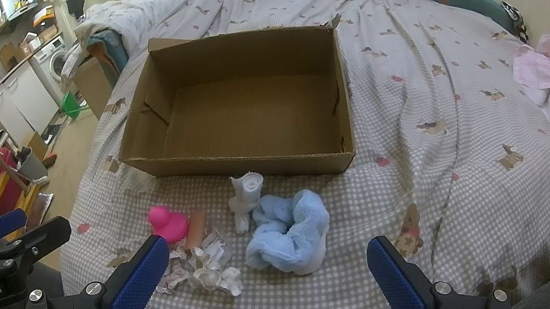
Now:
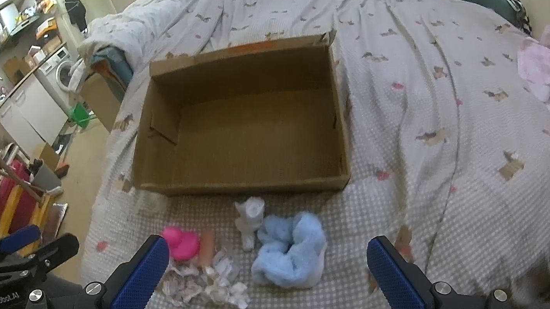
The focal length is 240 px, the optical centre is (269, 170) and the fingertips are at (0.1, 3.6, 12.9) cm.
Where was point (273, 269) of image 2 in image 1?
[271, 250]
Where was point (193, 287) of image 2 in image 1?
[180, 271]
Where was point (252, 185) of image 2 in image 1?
[250, 158]
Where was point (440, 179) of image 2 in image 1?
[442, 166]
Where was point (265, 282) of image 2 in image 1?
[261, 265]
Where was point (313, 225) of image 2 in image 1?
[315, 203]
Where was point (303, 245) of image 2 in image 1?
[305, 224]
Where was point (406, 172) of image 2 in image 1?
[409, 155]
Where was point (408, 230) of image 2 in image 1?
[416, 210]
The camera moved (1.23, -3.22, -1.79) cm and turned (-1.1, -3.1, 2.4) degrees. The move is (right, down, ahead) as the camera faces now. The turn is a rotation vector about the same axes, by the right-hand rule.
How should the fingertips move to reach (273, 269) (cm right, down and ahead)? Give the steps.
Same point in image 1: (271, 250)
Lens distortion: too large to triangulate
Estimated depth ≈ 22.5 cm
Right of the camera ≈ 0.4 cm
Down from the camera ≈ 9.9 cm
From the fingertips = (right, down, depth) - fingertips = (0.4, 9.9, 22.5) - (0.1, 3.6, 12.9) = (0.3, 6.3, 9.6) cm
Between the fingers? no
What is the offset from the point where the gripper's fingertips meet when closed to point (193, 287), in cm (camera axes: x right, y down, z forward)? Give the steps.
Same point in image 1: (180, 271)
Lens distortion: too large to triangulate
Estimated depth ≈ 25.9 cm
Right of the camera ≈ -9.4 cm
Down from the camera ≈ 14.4 cm
From the fingertips = (right, down, depth) - fingertips = (-9.4, 14.4, 25.9) - (0.1, 3.6, 12.9) = (-9.5, 10.8, 13.0) cm
Between the fingers? no
